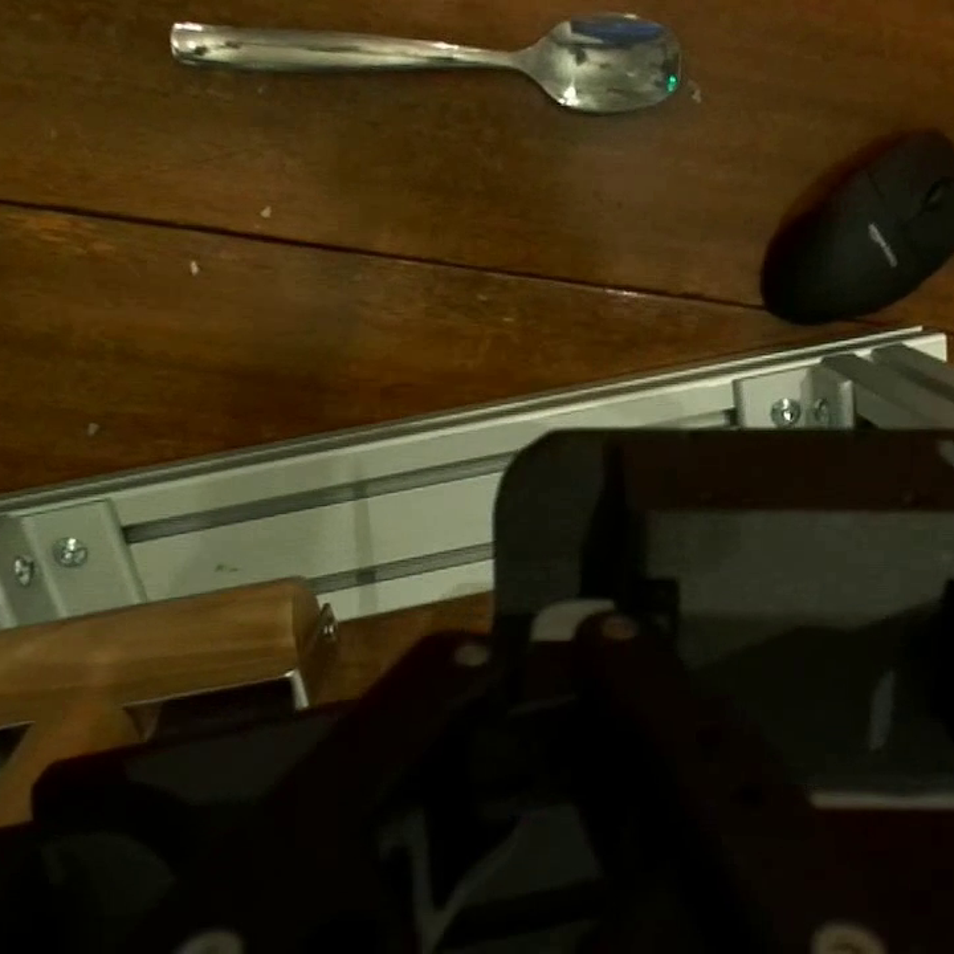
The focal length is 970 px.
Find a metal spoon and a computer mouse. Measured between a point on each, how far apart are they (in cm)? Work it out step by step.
Metal spoon: at (600, 64), depth ≈ 40.9 cm
Computer mouse: at (872, 240), depth ≈ 43.3 cm
Gap in the image plane ≈ 13.9 cm
Depth gap = 43.3 - 40.9 = 2.4 cm
Straight-line distance = √(gap in the image plane² + depth gap²) = √(13.9² + 2.4²) = 14.1 cm
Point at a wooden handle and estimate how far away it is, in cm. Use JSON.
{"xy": [176, 647], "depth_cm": 29.6}
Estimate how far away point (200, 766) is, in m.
0.21
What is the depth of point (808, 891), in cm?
7.3
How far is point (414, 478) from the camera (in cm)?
42.8
